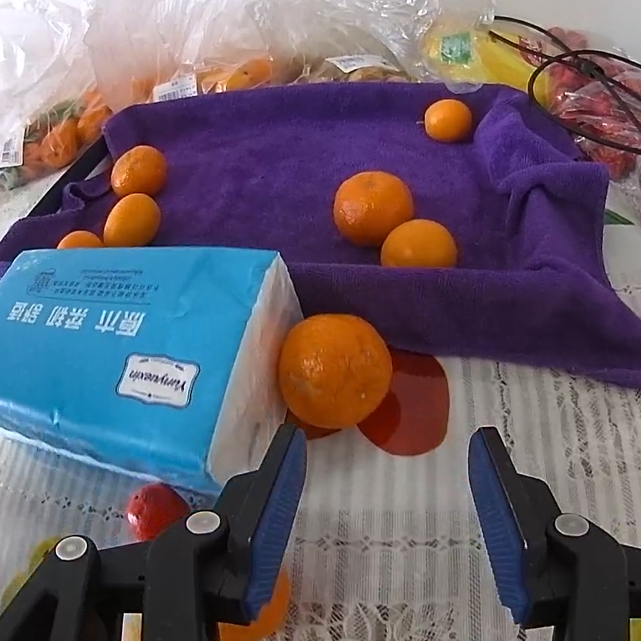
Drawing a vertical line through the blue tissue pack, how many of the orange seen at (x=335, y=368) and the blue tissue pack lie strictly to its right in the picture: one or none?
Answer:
One
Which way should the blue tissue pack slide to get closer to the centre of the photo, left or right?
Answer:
Right
